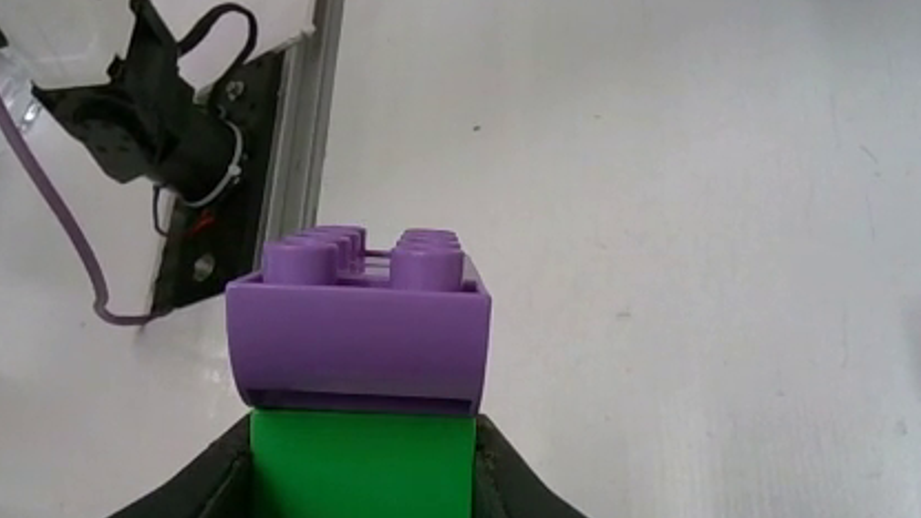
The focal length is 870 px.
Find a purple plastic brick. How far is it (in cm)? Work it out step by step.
Pixel: (344, 326)
Edge pixels: (226, 313), (487, 324)
Span in pixels = sqrt((487 - 226)^2 + (324 - 313)^2) = 261 px
Actual span ≈ 3.1 cm
Depth = focal length * actual span / span in pixels = 870 * 3.1 / 261 = 10.3 cm
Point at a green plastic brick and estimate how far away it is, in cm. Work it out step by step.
Pixel: (364, 479)
Edge pixels: (255, 473), (470, 482)
Span in pixels = sqrt((470 - 255)^2 + (482 - 473)^2) = 215 px
Actual span ≈ 3.0 cm
Depth = focal length * actual span / span in pixels = 870 * 3.0 / 215 = 12.1 cm
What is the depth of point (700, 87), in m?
0.406
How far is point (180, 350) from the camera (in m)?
0.583
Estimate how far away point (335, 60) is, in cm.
60.3
